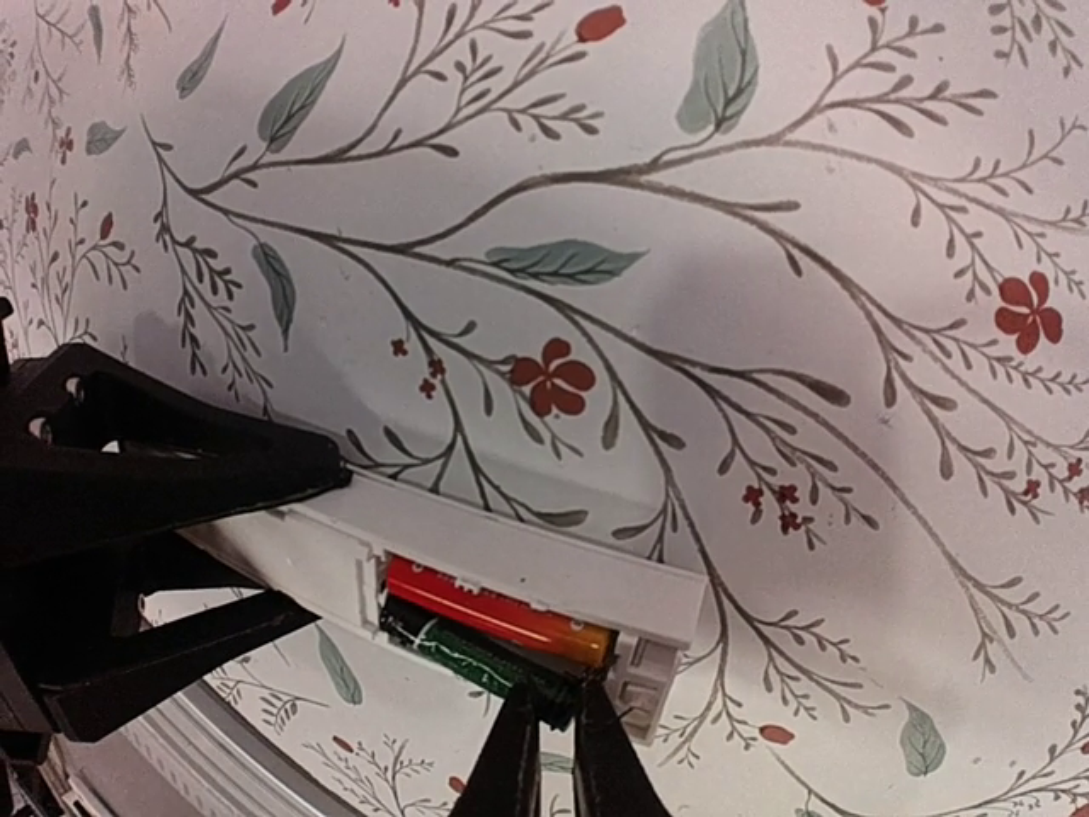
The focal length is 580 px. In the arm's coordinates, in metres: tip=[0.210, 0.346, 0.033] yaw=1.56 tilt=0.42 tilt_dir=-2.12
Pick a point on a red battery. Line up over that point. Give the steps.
Red battery: pixel (541, 630)
Going straight down, the gripper lands at: (557, 697)
Gap right in the image ≈ -0.003 m
Gap up in the image ≈ 0.013 m
Image right, in the arm's axes = (cos(yaw), sin(yaw)) = (cos(1.56), sin(1.56)) = (0.011, 1.000)
Image up, in the arm's axes = (-sin(yaw), cos(yaw)) = (-1.000, 0.011)
Move = gap right × image right + gap up × image up = -0.003 × (0.011, 1.000) + 0.013 × (-1.000, 0.011) = (-0.013, -0.003) m
Target = tip + move = (0.210, 0.346) + (-0.013, -0.003) = (0.197, 0.343) m
Distance to move = √((-0.013)² + (-0.003)²) = 0.013 m
Lined up before the move (within 0.02 m)? 0.013 < 0.02, so yes
